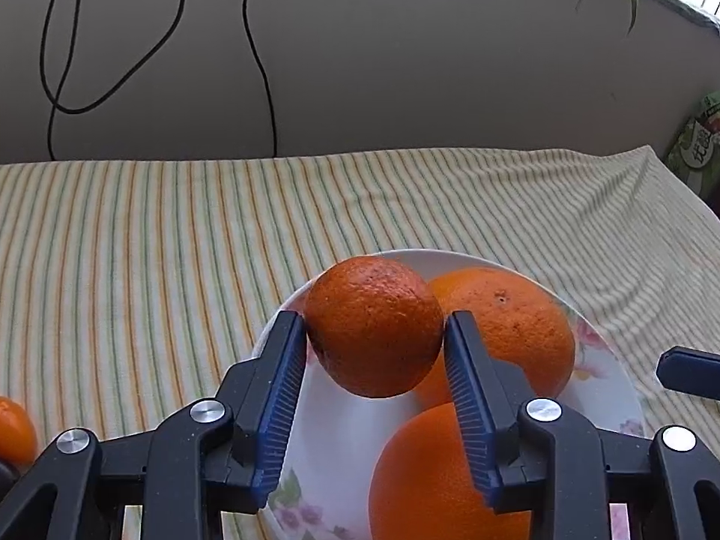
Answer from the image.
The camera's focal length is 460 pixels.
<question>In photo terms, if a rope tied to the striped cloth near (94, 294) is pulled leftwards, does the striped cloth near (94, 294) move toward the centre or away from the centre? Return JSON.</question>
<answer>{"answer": "away from the centre"}</answer>
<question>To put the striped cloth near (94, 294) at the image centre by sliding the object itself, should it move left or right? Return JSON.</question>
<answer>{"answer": "right"}</answer>
